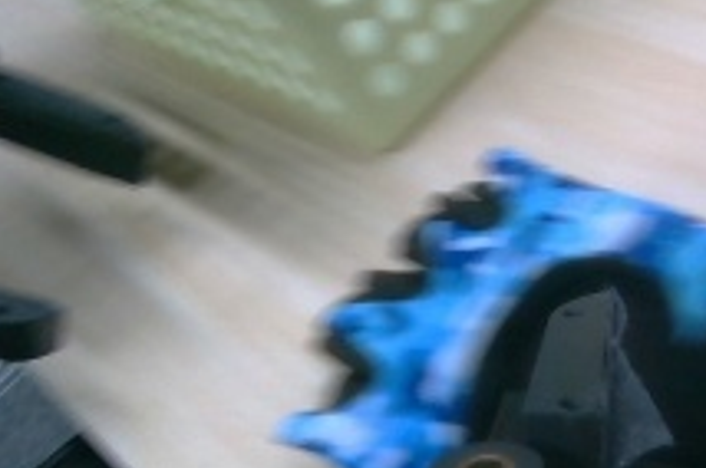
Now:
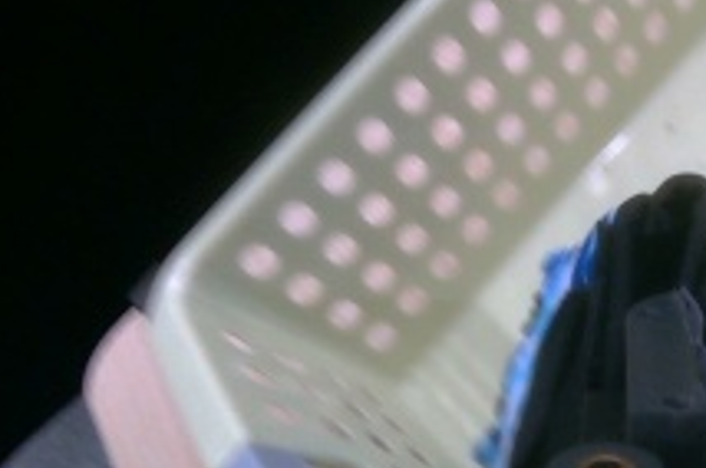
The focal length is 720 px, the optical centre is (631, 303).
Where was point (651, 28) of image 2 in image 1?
out of view
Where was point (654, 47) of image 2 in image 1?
out of view
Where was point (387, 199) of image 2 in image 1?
out of view
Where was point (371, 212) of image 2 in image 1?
out of view
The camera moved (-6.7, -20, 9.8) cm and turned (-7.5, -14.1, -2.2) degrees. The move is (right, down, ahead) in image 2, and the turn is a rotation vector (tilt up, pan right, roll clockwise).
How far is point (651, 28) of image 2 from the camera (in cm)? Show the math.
In image 1: out of view, so can't triangulate
Depth by eye: about 23.6 cm
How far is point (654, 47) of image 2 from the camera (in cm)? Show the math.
In image 1: out of view, so can't triangulate
Depth by eye: about 24.1 cm
